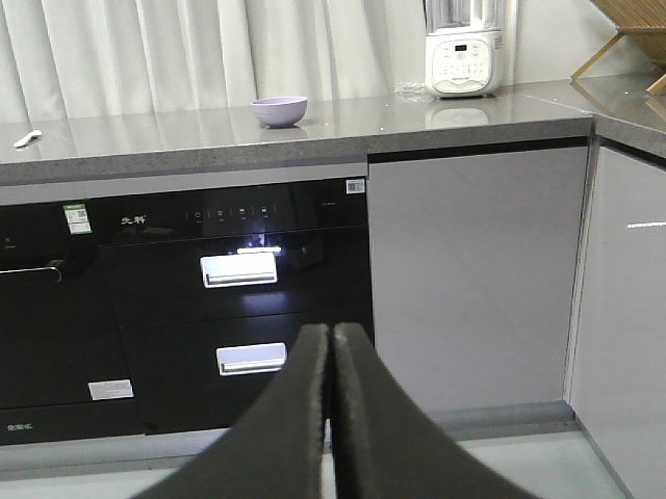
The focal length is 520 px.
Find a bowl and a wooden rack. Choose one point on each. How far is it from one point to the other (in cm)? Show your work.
Bowl: at (276, 111), depth ≈ 114.4 cm
Wooden rack: at (639, 20), depth ≈ 134.1 cm
Difference in the image plane ≈ 95.8 cm
Depth difference = 134.1 − 114.4 = 19.7 cm
Total distance = √(difference in the image plane² + depth difference²) = √(95.8² + 19.7²) = 97.8 cm
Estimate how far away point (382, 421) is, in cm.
7.8
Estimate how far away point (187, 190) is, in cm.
108.1
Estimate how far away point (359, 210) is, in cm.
111.3
